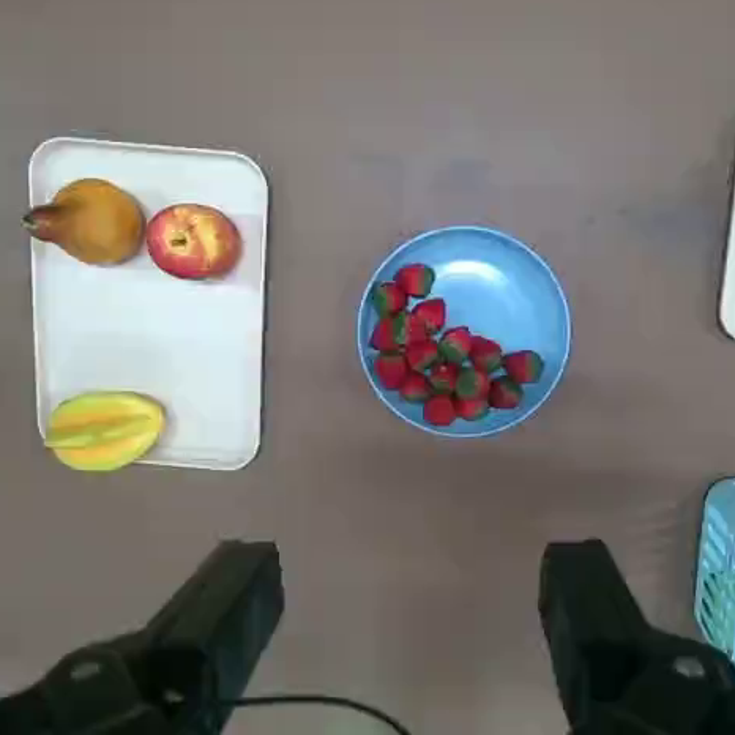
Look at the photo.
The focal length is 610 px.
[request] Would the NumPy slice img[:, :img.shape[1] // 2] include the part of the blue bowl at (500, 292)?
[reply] no
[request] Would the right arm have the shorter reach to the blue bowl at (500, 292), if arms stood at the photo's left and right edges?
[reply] yes
